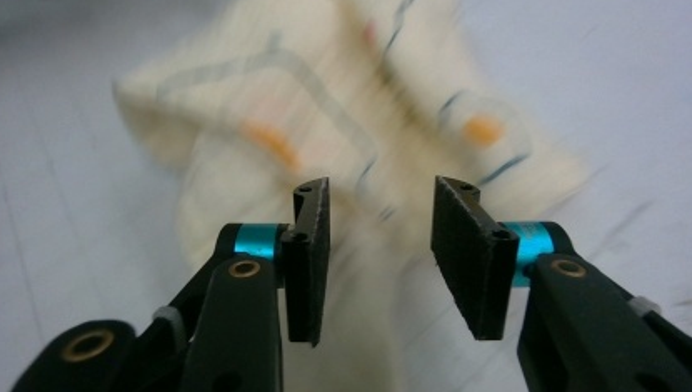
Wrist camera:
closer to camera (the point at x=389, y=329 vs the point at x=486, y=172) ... point at x=389, y=329
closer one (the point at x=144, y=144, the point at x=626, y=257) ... point at x=626, y=257
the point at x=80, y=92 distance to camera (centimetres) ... 19.9
